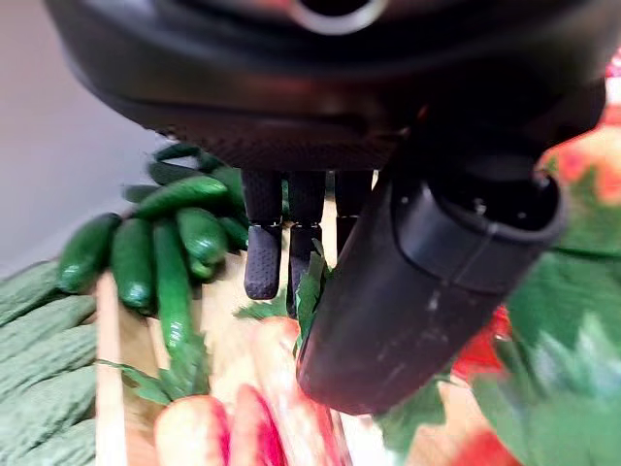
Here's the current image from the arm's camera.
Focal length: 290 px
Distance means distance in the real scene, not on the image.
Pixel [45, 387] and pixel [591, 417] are 34.9 centimeters apart.
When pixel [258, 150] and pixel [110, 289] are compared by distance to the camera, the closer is pixel [258, 150].
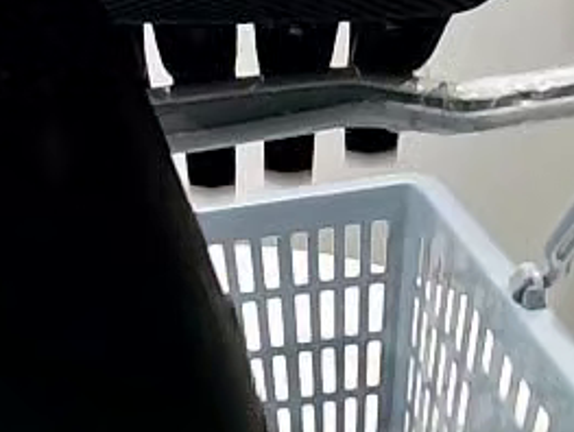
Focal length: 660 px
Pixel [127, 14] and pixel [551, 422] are 21.5 centimeters apart.
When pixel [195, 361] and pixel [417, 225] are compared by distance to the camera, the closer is pixel [195, 361].
